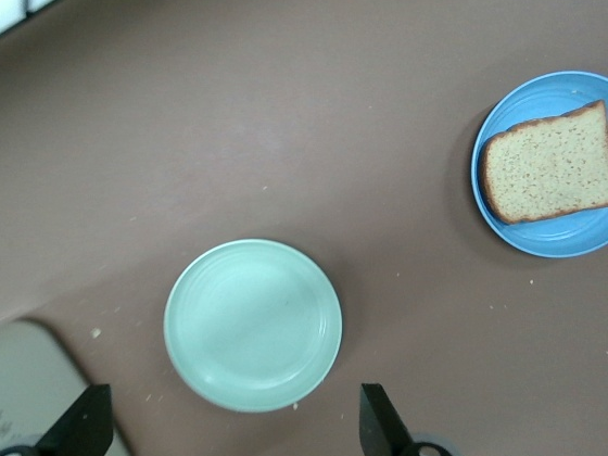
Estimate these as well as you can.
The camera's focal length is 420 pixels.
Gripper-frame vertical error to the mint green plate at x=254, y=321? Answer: The gripper should go 0.07 m down.
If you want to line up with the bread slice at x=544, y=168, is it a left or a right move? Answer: Should be right.
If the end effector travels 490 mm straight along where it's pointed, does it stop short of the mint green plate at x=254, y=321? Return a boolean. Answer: false
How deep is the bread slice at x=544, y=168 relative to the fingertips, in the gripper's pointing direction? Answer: 0.29 m.
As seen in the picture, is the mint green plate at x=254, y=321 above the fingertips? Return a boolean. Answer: True.
